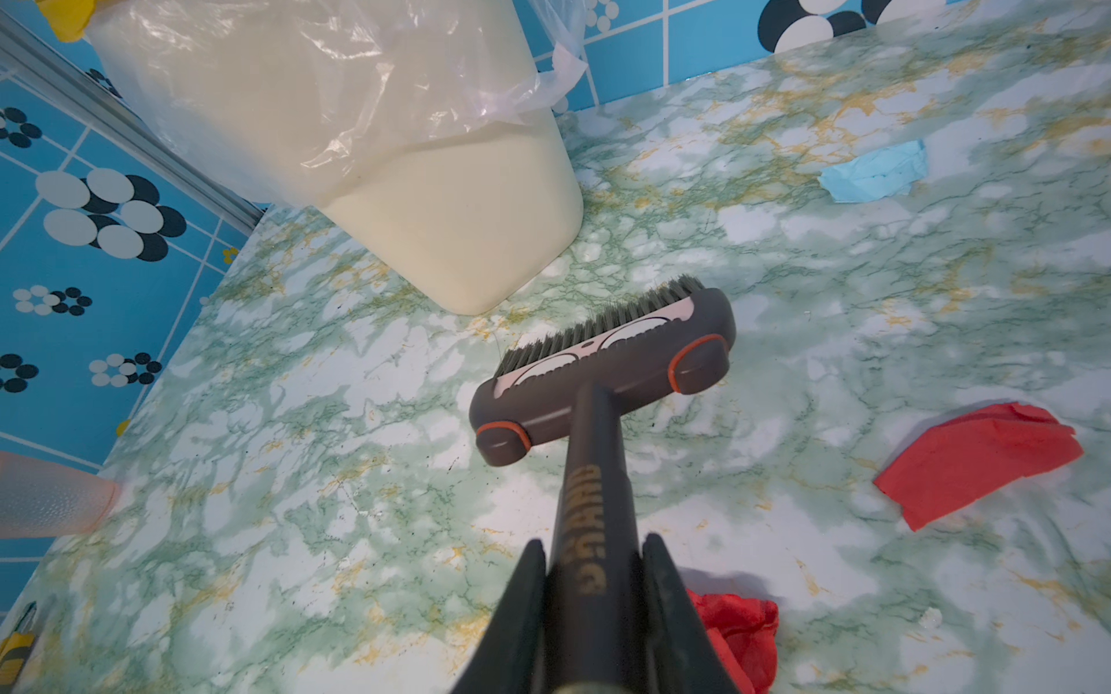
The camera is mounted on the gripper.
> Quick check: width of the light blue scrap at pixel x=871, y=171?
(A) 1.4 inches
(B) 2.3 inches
A
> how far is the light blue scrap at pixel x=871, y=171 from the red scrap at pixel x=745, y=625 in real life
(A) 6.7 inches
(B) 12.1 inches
B
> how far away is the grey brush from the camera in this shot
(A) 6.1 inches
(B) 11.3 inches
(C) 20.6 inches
A
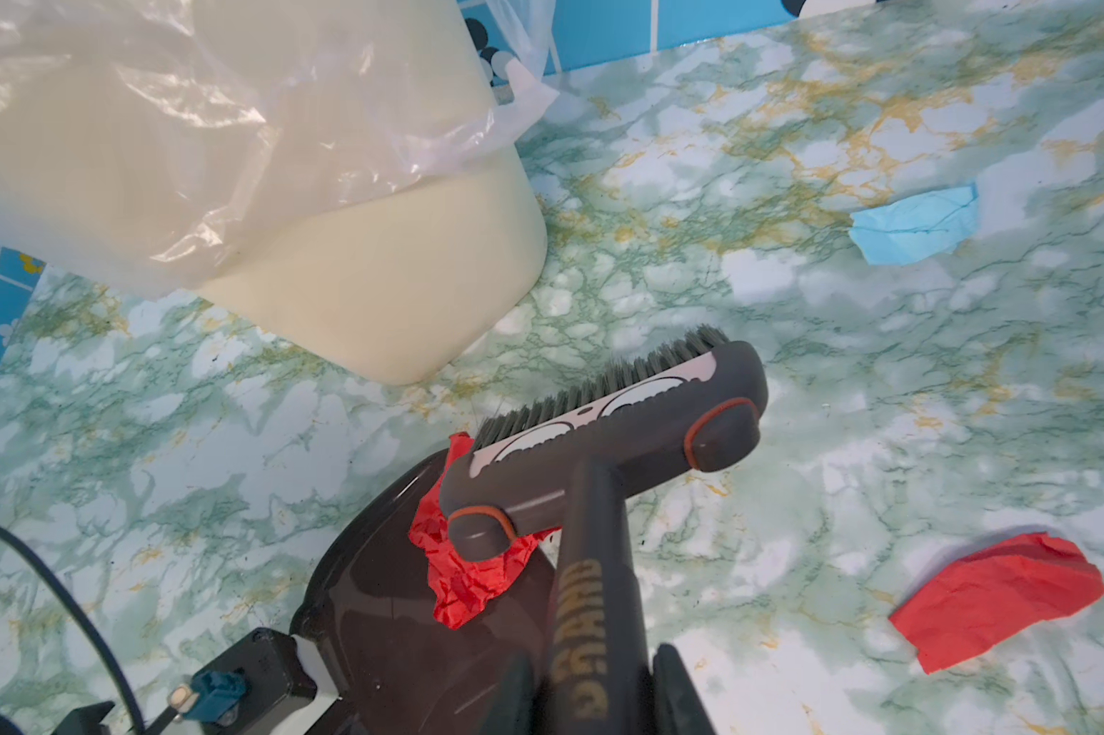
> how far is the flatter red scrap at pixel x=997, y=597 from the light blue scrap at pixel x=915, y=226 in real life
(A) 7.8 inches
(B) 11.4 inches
A
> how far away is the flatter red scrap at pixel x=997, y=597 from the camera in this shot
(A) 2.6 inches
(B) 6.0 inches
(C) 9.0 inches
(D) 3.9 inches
C
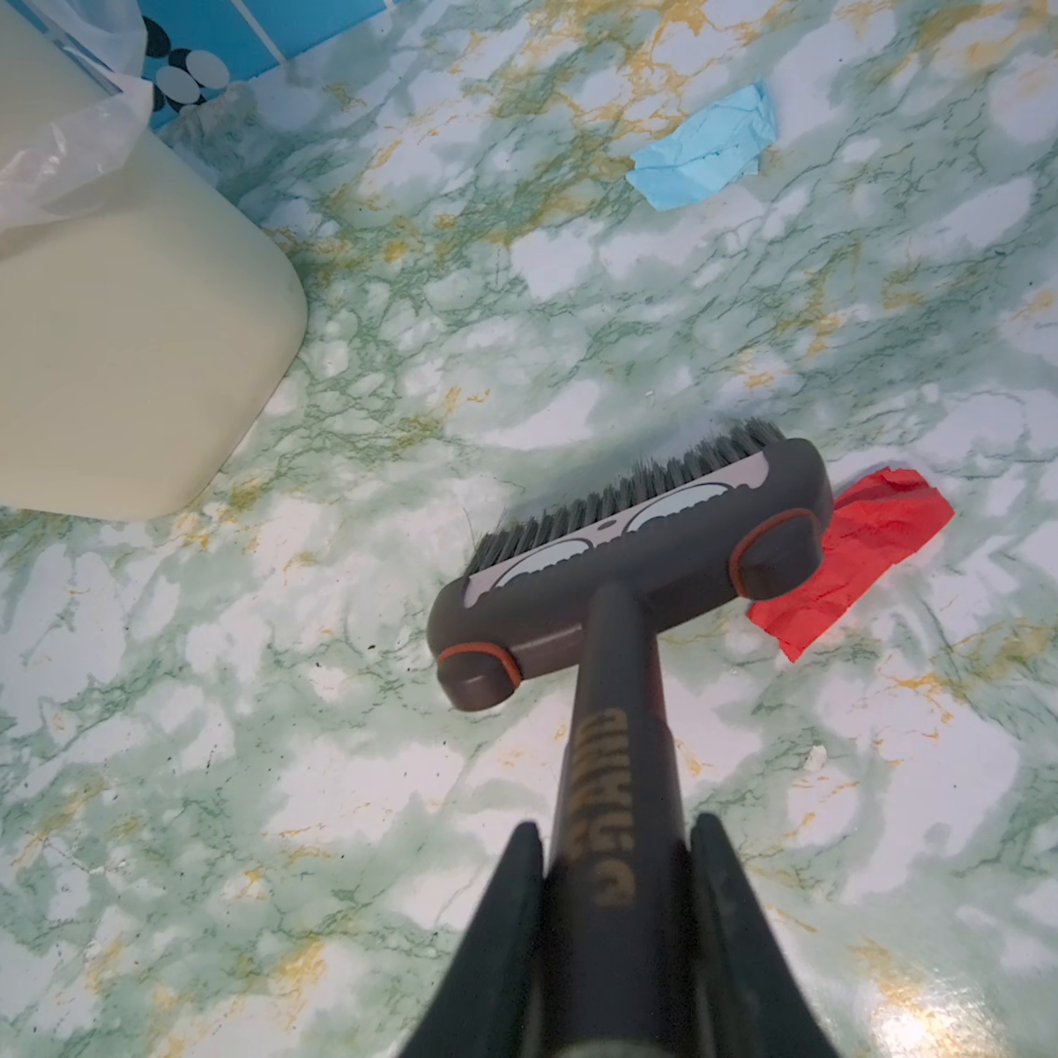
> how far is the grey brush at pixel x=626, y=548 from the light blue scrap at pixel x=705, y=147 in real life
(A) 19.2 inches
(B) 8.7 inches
B
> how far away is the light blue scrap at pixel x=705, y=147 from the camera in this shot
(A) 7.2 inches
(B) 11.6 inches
B
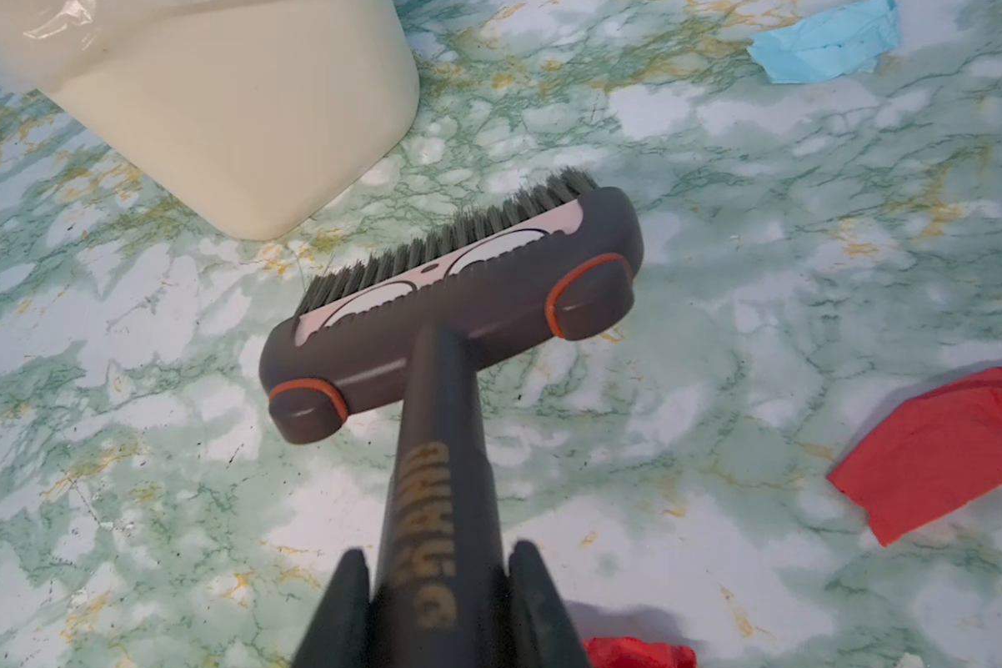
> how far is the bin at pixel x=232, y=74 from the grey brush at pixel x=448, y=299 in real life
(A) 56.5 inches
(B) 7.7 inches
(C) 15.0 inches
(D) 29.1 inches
B
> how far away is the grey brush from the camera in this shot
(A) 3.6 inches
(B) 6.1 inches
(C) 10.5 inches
B
